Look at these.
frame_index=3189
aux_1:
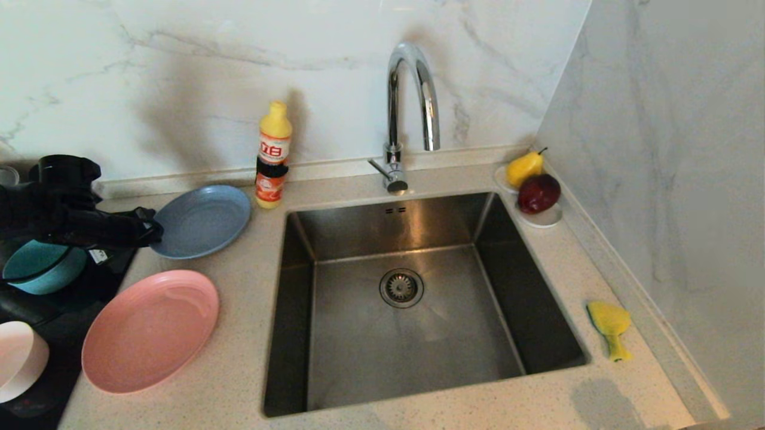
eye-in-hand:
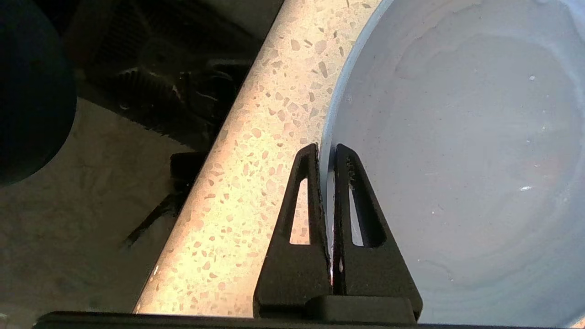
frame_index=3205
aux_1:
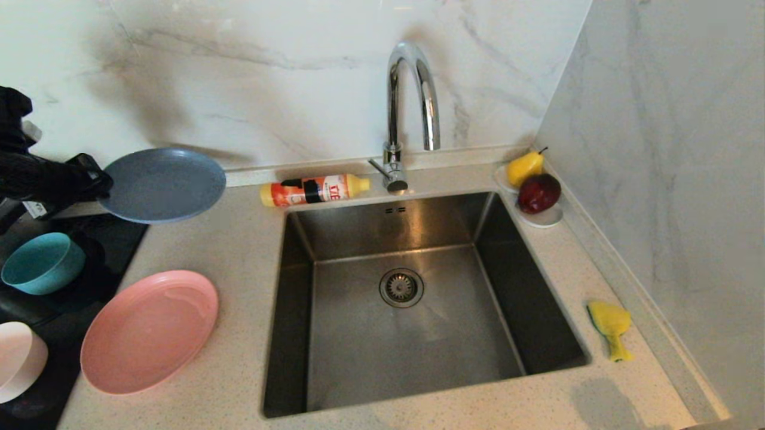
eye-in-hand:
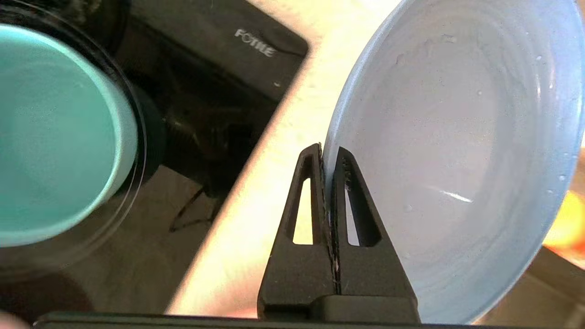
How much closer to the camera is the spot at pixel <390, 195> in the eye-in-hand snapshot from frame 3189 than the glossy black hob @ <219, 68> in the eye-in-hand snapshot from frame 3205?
59 millimetres
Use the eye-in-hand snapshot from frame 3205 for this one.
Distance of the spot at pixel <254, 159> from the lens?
about 234 millimetres
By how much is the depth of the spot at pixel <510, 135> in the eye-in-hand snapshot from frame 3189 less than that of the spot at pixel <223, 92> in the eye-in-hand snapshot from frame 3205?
55 millimetres
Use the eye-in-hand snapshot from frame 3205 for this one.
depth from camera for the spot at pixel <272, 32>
about 224 millimetres
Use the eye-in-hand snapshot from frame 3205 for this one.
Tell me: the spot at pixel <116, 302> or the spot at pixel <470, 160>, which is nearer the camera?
the spot at pixel <470, 160>
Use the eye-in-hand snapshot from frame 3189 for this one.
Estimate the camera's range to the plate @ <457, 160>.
about 168 millimetres
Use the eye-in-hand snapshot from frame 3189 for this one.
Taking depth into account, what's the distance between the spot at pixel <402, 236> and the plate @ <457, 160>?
about 53 millimetres
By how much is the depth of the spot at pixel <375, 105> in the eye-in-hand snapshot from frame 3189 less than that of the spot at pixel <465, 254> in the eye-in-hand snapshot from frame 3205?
45 millimetres
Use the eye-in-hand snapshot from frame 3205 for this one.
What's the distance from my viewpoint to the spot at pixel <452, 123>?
about 168 millimetres
